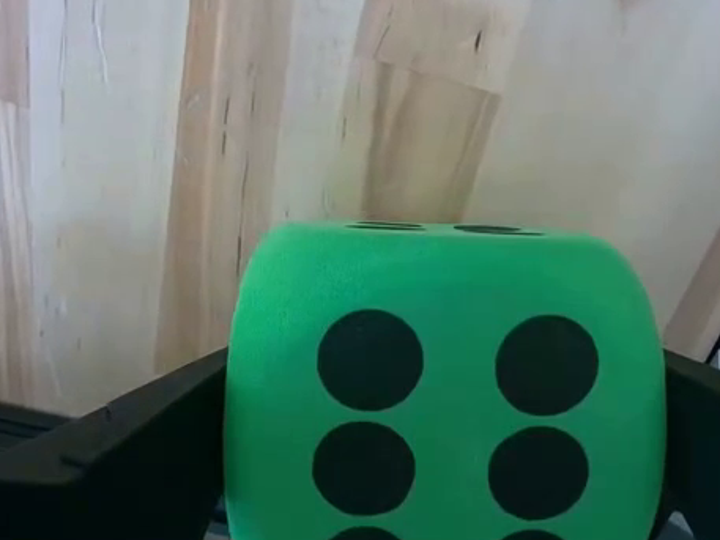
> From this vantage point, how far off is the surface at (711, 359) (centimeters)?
16.8
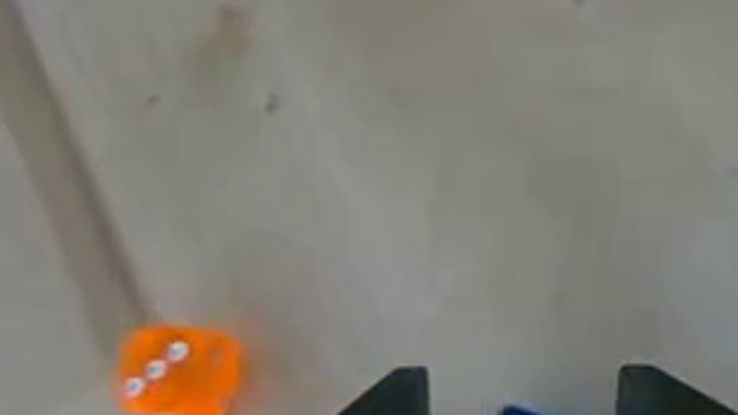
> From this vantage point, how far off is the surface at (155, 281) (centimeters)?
15.8
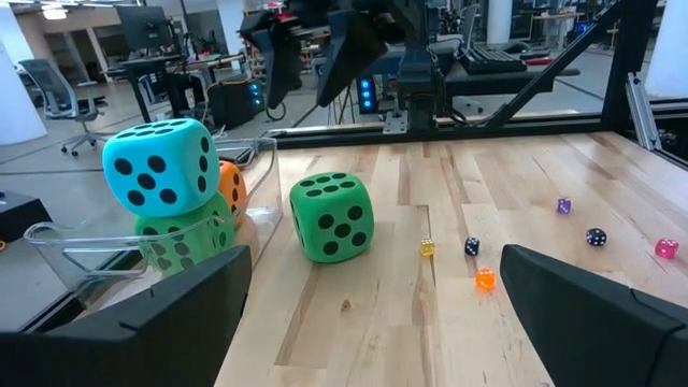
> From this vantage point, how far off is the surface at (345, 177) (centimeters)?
39.6
